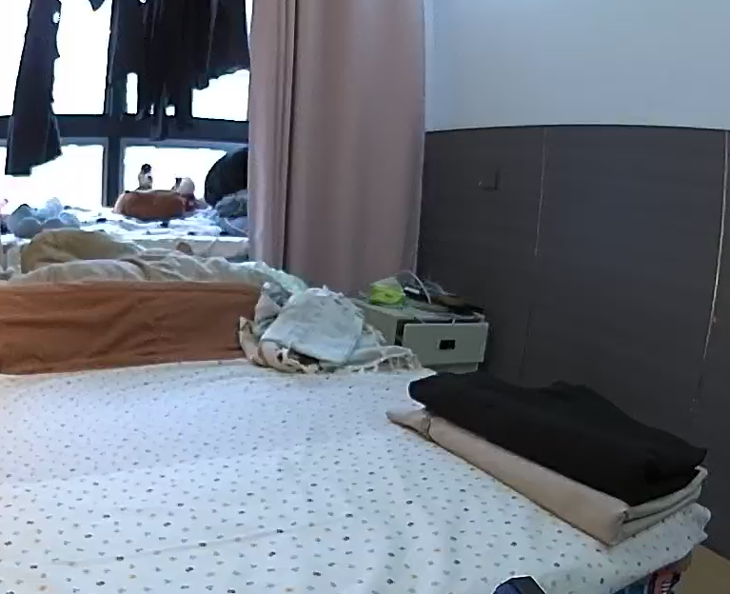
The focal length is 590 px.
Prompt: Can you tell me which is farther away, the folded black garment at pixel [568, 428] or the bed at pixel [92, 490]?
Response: folded black garment

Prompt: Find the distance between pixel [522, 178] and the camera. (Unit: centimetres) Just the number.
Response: 218.4

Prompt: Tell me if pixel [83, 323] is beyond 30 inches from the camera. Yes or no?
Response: Yes

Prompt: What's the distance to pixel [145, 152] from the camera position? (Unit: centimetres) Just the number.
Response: 291.1

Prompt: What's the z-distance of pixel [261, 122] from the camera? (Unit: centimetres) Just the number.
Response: 211.0

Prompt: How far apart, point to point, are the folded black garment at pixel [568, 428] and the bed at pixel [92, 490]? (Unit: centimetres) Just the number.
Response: 61.0

